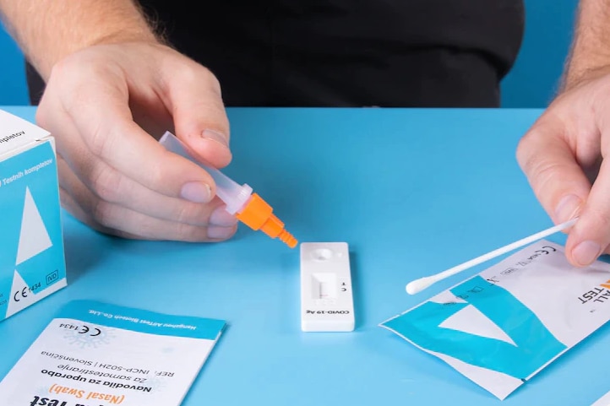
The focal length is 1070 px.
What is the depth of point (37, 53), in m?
0.659
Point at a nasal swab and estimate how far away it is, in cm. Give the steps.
Position in the image: (485, 257)
Edges: (405, 289), (576, 218)
Size in the image = √((576 - 405)² + (289 - 218)²) = 185 px
True size ≈ 8.2 cm
Distance = focal length · true size / size in the image = 1070 · 8.2 / 185 = 47.4 cm
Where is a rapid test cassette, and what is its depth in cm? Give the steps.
Position in the image: (326, 288)
Edges: (324, 242), (329, 331)
Size in the image = √((329 - 324)² + (331 - 242)²) = 89 px
True size ≈ 4.1 cm
Distance = focal length · true size / size in the image = 1070 · 4.1 / 89 = 49.3 cm
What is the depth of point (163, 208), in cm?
51.9
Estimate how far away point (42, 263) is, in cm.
48.9
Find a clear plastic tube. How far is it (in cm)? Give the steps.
Position in the image: (236, 197)
Edges: (164, 134), (296, 246)
Size in the image = √((296 - 164)² + (246 - 134)²) = 173 px
True size ≈ 8.2 cm
Distance = focal length · true size / size in the image = 1070 · 8.2 / 173 = 50.7 cm
